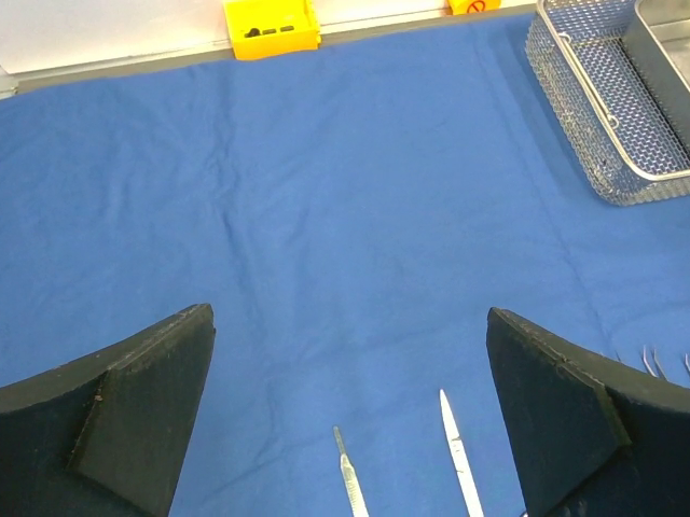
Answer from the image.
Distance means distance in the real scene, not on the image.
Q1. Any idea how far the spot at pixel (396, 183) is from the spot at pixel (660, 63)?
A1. About 323 mm.

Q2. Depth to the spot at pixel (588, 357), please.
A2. Close to 99 mm.

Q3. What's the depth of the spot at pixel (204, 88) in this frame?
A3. The spot at pixel (204, 88) sits about 529 mm away.

